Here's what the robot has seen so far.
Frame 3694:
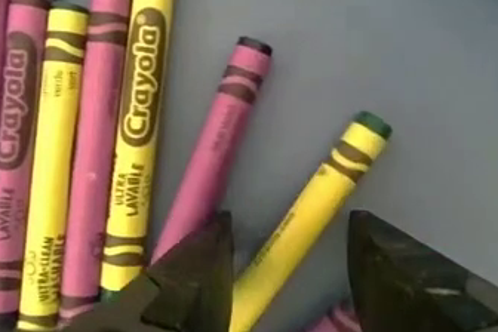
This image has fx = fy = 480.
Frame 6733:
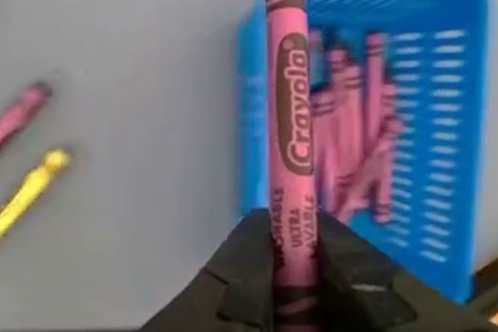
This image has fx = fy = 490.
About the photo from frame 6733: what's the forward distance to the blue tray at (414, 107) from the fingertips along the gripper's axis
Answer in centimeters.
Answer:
Roughly 14.9 cm.
